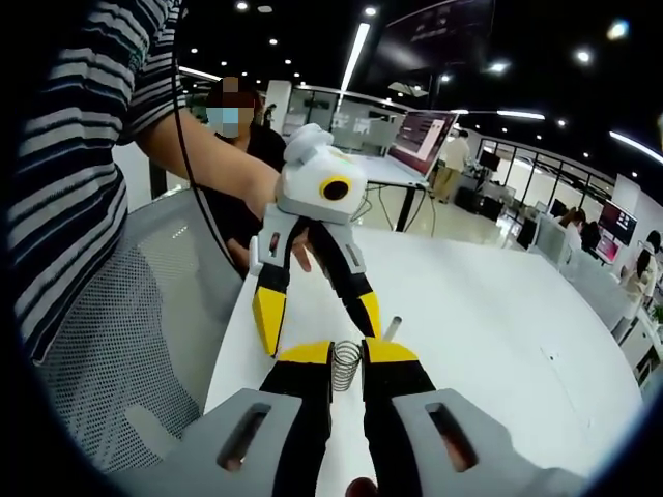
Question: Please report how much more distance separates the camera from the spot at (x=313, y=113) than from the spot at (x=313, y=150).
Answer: About 482.6 centimeters

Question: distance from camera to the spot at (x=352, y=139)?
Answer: About 513.8 centimeters

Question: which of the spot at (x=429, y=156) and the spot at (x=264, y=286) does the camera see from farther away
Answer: The spot at (x=429, y=156)

